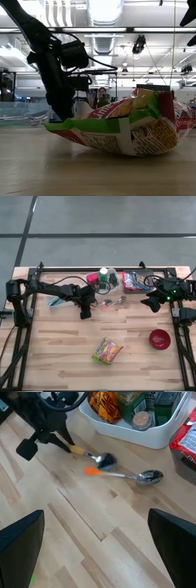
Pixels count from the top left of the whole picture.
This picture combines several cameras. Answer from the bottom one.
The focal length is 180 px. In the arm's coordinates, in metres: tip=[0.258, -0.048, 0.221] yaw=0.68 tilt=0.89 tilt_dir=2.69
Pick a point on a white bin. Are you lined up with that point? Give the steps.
White bin: at (147, 438)
Spot straight below the gripper: (154, 549)
Gap right in the image: about 0.023 m (measured parallel to the ground, though from here the point appears left of the landing spot)
Gap up in the image: about 0.192 m
Image right, in the arm's axes = (cos(yaw), sin(yaw)) = (cos(0.68), sin(0.68)) = (0.778, 0.629)
Image up, in the arm's axes = (-sin(yaw), cos(yaw)) = (-0.629, 0.778)
Move = gap right * image right + gap up * image up = 0.023 * (0.778, 0.629) + 0.192 * (-0.629, 0.778) = (-0.103, 0.164) m
Goal = tip + move = (0.258, -0.048) + (-0.103, 0.164) = (0.155, 0.116) m
Length of the move = sqrt((-0.103)^2 + 0.164^2) = 0.194 m
Lined up (within 0.02 m)? 0.194 >= 0.02, so no
